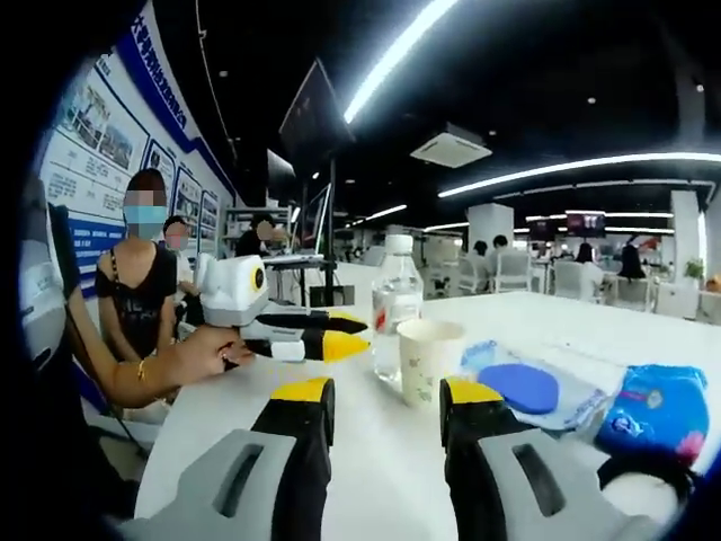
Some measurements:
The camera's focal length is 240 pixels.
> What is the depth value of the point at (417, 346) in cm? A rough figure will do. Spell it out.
twenty centimetres
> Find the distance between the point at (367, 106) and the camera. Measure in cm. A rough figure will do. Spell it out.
two hundred fifty-three centimetres
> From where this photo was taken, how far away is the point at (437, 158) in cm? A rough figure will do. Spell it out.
three hundred fifty-two centimetres
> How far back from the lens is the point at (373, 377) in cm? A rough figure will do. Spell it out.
thirty centimetres
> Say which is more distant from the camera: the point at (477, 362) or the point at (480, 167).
the point at (480, 167)
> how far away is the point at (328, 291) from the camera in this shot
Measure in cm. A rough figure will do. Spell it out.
ninety-five centimetres
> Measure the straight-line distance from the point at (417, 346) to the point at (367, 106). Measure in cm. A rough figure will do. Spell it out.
three hundred twenty-two centimetres
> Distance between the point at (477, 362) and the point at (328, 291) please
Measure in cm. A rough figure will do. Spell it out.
seventy-five centimetres
